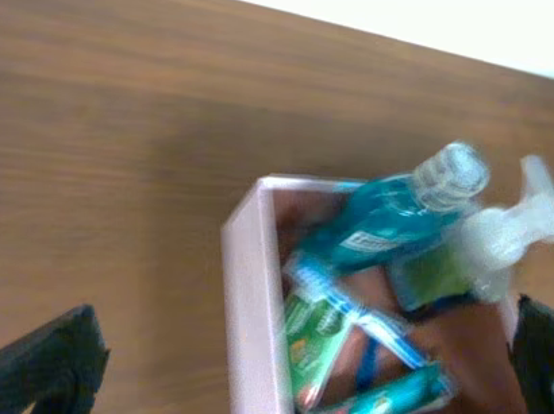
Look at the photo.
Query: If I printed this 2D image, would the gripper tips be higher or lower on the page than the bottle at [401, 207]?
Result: Lower.
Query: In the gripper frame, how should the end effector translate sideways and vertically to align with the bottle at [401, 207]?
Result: Right by 5.6 centimeters, then down by 6.5 centimeters.
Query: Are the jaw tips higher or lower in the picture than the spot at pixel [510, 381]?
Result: Higher.
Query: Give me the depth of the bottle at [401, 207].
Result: 27.0 centimeters.
